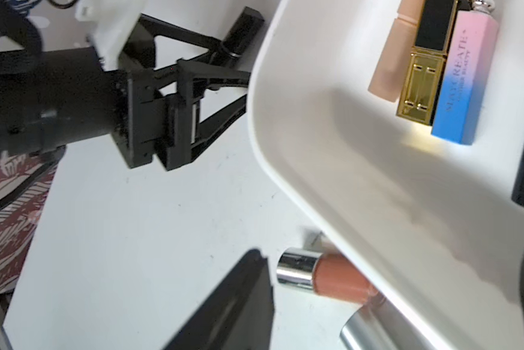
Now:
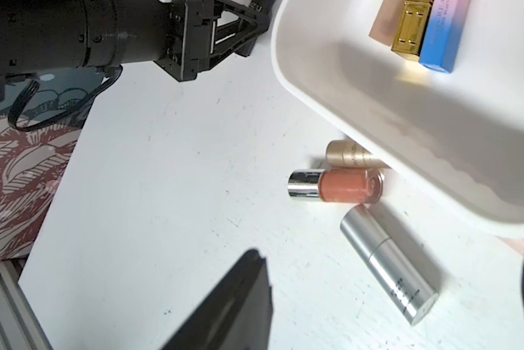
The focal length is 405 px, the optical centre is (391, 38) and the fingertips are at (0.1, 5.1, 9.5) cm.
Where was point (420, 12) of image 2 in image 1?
[431, 68]
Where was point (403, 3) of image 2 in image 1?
[409, 53]
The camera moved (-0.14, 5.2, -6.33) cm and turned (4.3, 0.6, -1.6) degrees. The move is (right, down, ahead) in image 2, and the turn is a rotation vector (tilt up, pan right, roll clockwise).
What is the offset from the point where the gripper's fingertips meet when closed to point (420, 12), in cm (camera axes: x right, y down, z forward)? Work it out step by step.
In image 1: (431, 68)
Lens distortion: small
Corrected for the turn = (431, 68) rotated by (-4.3, -0.6, 1.6) degrees = (426, 100)
Disparity in y = 100 − 12 = 88 px
Pixels from centre = 100 − 38 = 62 px
Depth = (focal length × move down − pixels from centre × move ahead) / disparity = (405 × 5.2 − 62 × (-6.33)) / 88 = (2106 − (-392.46)) / 88 = 2498.46 / 88 = 28.4 cm
Right of the camera = (x − centre x) × depth / focal length = (420 − 391) × 28.4 / 405 = 2.0 cm
Down from the camera = (y − centre y) × depth / focal length = (12 − 38) × 28.4 / 405 = -1.8 cm
From the fingertips = (right, down, depth) − fingertips = (2.0, -1.8, 28.4) − (0.1, 5.1, 9.5) = (1.9, -6.9, 18.9) cm
Between the fingers? no
